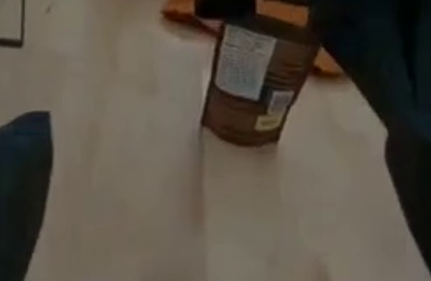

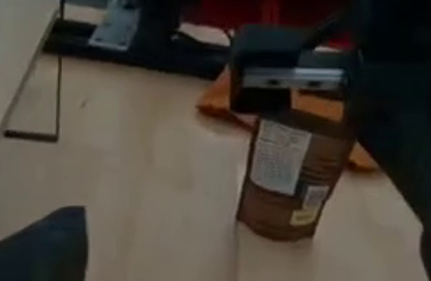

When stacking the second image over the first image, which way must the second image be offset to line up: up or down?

up

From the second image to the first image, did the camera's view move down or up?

down

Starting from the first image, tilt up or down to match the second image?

up

